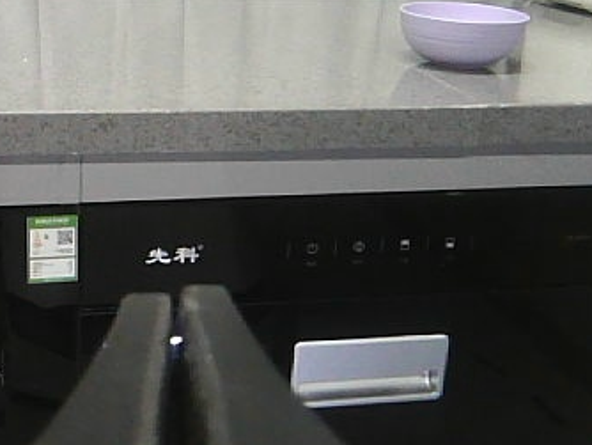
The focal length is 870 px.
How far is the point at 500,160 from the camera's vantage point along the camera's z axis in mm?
874

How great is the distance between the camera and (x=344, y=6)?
1.335 m

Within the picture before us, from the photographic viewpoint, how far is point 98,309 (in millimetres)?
812

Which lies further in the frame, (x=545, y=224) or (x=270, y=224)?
(x=545, y=224)

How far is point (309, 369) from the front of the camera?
91.0 cm

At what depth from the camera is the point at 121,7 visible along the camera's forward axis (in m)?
1.198

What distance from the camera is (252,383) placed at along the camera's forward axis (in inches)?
3.65

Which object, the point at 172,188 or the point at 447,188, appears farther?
the point at 447,188

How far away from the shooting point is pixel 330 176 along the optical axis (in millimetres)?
827

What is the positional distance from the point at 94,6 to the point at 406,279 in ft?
1.993

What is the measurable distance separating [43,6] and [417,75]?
0.552m

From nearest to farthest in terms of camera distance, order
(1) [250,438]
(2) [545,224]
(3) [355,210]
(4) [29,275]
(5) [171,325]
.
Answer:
1. (1) [250,438]
2. (5) [171,325]
3. (4) [29,275]
4. (3) [355,210]
5. (2) [545,224]

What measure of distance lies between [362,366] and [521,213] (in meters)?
0.218

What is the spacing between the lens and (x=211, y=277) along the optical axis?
0.836 metres

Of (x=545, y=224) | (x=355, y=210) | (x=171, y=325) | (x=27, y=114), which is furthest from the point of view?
(x=545, y=224)

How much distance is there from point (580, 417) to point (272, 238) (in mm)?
425

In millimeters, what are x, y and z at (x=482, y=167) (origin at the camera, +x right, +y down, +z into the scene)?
(175, -54, 871)

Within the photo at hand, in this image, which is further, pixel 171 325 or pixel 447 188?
pixel 447 188

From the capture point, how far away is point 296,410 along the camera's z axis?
0.294ft

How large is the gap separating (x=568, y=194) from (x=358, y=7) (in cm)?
52.6

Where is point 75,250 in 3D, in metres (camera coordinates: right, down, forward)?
(-0.198, 0.027, 0.782)

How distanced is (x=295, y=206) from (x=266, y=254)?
0.176ft

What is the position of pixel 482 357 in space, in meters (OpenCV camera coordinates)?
(0.188, 0.136, 0.967)
